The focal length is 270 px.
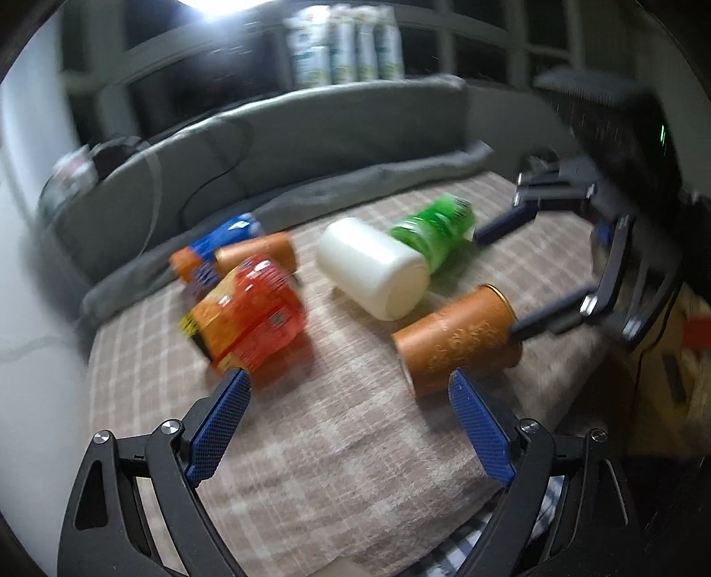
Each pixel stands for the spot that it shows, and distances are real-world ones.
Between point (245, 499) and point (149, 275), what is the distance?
1.140 feet

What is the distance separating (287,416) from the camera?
208mm

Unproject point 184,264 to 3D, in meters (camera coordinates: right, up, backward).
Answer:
(-0.202, 0.038, -0.286)

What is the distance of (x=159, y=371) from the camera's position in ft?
0.810

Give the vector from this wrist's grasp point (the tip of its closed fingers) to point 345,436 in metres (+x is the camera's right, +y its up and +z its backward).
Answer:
(-0.004, -0.073, -0.060)

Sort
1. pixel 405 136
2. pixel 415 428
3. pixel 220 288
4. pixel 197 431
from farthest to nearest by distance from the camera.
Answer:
pixel 405 136 → pixel 220 288 → pixel 415 428 → pixel 197 431

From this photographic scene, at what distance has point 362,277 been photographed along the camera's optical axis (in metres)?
0.235

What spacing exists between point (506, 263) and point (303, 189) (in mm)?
313

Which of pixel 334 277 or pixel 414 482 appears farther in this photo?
pixel 334 277

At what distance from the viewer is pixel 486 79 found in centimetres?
116.3

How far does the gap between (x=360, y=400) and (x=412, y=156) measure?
468 millimetres

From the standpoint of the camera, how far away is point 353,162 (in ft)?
1.461

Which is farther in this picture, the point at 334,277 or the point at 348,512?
the point at 334,277

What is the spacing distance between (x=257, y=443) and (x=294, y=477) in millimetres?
42

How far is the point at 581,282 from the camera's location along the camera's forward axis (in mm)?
260

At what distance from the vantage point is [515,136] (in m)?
0.565

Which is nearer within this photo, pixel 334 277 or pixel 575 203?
pixel 575 203

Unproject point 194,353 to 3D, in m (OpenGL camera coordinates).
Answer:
(-0.172, -0.064, -0.261)

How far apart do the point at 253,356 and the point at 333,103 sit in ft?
1.289

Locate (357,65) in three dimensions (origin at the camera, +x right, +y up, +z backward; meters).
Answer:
(0.015, 0.537, -0.471)

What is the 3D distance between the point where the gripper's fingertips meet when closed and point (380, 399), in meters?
0.096

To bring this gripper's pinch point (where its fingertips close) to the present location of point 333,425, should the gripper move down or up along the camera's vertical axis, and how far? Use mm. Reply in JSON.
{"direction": "down", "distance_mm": 67}

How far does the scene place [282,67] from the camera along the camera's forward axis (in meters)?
0.844

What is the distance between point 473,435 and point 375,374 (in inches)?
5.75

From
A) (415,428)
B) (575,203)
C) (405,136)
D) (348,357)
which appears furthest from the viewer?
(405,136)

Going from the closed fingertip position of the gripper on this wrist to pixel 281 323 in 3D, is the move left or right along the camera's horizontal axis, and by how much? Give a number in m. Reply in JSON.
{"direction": "left", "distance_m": 0.056}

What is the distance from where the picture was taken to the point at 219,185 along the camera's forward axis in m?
0.365
